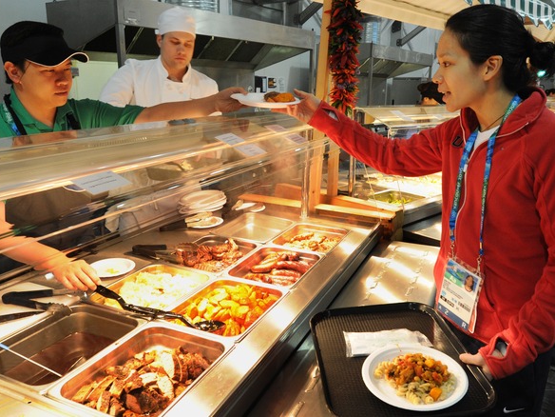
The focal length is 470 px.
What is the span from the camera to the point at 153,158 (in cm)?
166

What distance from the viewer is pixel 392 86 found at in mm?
10515

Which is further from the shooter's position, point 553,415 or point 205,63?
point 205,63

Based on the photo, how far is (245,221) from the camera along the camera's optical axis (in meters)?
3.02

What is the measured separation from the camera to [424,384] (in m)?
1.33

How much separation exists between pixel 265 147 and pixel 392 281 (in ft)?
3.17

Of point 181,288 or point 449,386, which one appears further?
point 181,288

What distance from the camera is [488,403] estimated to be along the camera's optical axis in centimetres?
129

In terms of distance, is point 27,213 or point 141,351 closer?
point 27,213

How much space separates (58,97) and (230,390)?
156cm

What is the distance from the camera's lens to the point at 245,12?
6.91 meters

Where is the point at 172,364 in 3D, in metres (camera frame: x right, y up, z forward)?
(-0.35, -0.52, 1.55)

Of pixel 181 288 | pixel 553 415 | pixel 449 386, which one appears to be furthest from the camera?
pixel 553 415

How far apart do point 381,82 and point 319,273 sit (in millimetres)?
8585

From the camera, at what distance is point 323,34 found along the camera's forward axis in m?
3.00

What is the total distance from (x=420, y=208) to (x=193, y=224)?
1.73 metres

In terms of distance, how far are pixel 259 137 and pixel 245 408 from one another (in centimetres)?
132

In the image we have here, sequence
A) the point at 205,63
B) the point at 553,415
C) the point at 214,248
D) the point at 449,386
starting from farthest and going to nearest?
the point at 205,63 > the point at 553,415 > the point at 214,248 > the point at 449,386

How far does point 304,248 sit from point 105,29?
2.77m

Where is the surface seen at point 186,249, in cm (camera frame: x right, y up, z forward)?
(-48, -22, 247)

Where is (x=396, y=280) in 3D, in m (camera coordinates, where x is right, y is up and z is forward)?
(0.63, -0.38, 2.45)

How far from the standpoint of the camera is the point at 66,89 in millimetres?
2147

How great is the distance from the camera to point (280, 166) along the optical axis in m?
2.67
